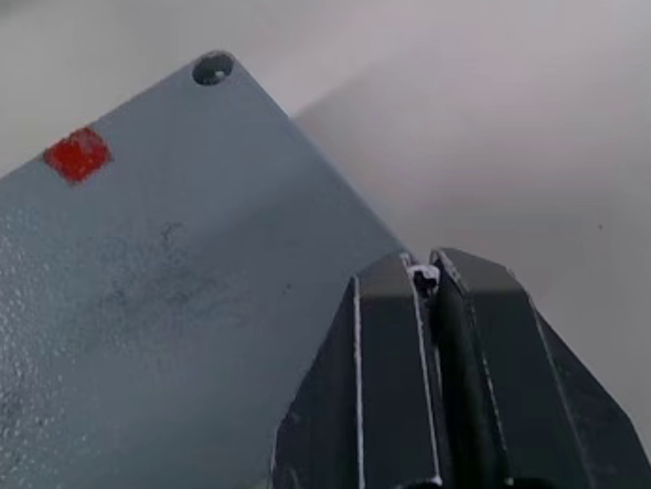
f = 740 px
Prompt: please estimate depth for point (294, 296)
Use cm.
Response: Close to 10.8 centimetres.

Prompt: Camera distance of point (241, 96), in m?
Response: Point (241, 96) sits about 0.132 metres away.

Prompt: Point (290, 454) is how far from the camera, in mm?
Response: Maybe 66 millimetres.

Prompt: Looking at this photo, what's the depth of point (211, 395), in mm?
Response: Depth: 104 millimetres.

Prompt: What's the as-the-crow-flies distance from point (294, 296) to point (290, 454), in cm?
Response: Roughly 4.4 centimetres.

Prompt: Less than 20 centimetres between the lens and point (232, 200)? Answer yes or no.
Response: Yes

